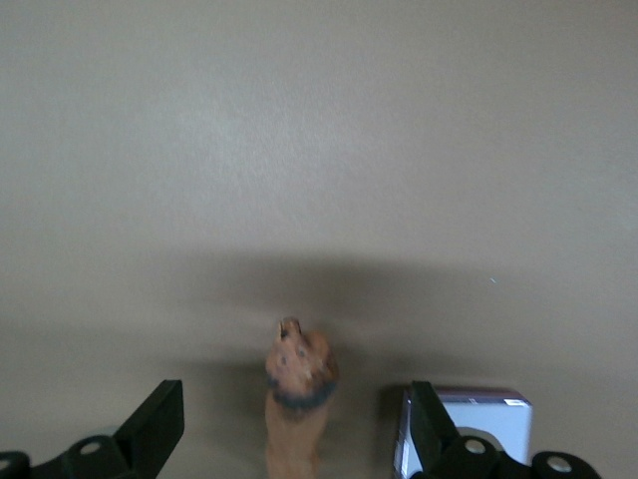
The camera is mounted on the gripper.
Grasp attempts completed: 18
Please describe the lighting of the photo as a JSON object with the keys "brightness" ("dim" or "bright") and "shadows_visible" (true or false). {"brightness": "dim", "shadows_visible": true}
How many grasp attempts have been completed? 18 grasp attempts
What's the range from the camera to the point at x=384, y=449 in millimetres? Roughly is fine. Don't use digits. two hundred thirty-five millimetres
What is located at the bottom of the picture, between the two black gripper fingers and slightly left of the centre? It is a brown animal figurine with a dark band around its neck.
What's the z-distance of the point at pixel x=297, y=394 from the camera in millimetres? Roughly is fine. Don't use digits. one hundred sixty-four millimetres
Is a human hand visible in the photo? No, there is no human hand visible in the photo.
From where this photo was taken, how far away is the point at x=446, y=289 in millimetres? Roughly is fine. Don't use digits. two hundred twenty-seven millimetres
